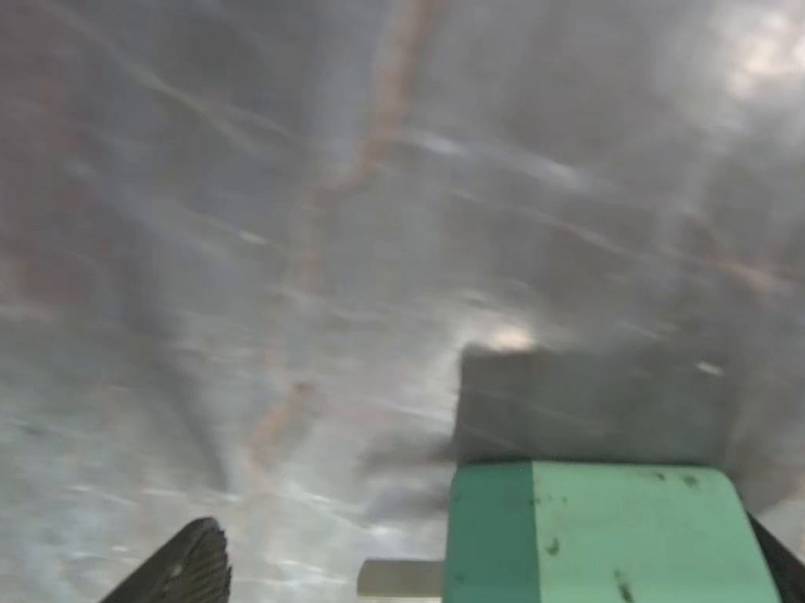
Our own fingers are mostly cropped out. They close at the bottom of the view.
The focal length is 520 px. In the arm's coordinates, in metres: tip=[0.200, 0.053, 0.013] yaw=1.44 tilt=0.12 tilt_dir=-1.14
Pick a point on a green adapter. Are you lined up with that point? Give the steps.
Green adapter: at (617, 589)
Spot straight below the gripper: (466, 563)
Error right in the picture ≈ 0.023 m
Error up in the picture ≈ 0.017 m (as if seen from straight overhead; perspective puts the point's pixel below the landing spot)
Picture right, in the arm's axes = (cos(yaw), sin(yaw)) = (cos(1.44), sin(1.44)) = (0.130, 0.991)
Picture up, in the arm's axes = (-sin(yaw), cos(yaw)) = (-0.991, 0.130)
Move = error right * picture right + error up * picture up = 0.023 * (0.130, 0.991) + 0.017 * (-0.991, 0.130) = (-0.014, 0.025) m
New position = tip + move = (0.200, 0.053) + (-0.014, 0.025) = (0.186, 0.078) m
Distance to move = sqrt((-0.014)^2 + 0.025^2) = 0.029 m
Lined up (within 0.02 m)? 0.029 >= 0.02, so no
